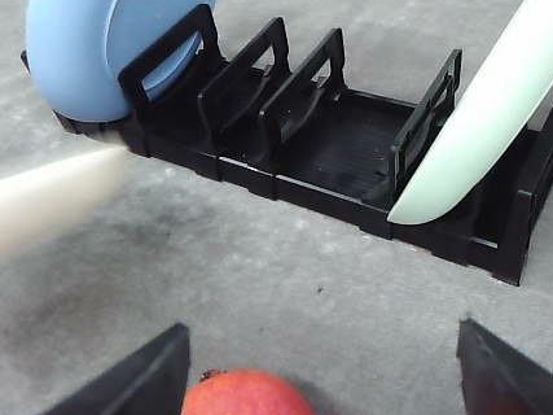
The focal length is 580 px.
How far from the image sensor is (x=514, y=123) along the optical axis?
0.245 metres

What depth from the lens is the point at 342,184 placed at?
412mm

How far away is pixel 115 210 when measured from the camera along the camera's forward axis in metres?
0.450

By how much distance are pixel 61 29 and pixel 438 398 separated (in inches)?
12.30

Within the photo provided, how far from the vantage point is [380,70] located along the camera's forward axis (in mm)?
502

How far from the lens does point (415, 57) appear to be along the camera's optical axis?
0.505 m

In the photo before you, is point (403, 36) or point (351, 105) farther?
point (403, 36)

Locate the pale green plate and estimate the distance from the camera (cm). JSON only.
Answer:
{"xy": [505, 74], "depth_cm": 22.9}

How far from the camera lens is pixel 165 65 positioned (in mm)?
482

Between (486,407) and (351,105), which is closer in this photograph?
(486,407)

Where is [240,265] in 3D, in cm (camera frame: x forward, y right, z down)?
(39.1, -2.4, 3.8)

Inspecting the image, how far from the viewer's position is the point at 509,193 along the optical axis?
325 mm

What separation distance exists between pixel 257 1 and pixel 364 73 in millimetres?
182

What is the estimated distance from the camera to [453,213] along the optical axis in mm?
344

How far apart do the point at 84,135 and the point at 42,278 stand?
0.152m

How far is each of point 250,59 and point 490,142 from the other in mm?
227

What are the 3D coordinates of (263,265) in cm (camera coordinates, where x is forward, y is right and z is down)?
(38.7, -0.8, 3.8)

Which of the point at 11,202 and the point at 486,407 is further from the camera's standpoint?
the point at 11,202

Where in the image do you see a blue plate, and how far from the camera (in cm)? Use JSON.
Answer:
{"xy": [118, 1], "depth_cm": 39.2}
